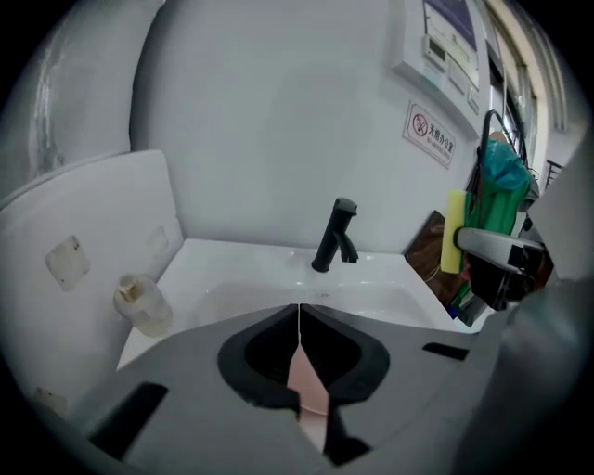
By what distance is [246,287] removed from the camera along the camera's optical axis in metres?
0.272

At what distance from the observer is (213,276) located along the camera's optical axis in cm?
25.9

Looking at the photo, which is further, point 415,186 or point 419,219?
point 419,219

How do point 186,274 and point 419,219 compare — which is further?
point 419,219

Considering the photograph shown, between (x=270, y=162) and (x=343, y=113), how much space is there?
0.663 ft

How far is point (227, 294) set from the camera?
0.253 metres

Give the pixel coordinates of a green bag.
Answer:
[501,185]

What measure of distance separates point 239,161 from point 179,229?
234 mm

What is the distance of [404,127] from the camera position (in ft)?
0.854

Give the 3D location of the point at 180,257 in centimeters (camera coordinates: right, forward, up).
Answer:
(-27.3, 27.0, -5.1)

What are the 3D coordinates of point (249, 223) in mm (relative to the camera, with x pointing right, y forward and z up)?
(-124, 350, 33)

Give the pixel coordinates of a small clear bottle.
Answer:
[141, 301]

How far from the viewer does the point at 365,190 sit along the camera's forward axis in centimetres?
34.6

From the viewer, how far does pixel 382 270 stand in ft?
1.249

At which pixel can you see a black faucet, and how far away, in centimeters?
[333,236], 27.8 centimeters

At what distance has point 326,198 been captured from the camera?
1.137 feet

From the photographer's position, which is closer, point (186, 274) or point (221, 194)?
point (186, 274)

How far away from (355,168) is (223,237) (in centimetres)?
39.0

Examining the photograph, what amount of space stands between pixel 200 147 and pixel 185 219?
18.7cm

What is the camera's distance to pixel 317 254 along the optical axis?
12.79 inches
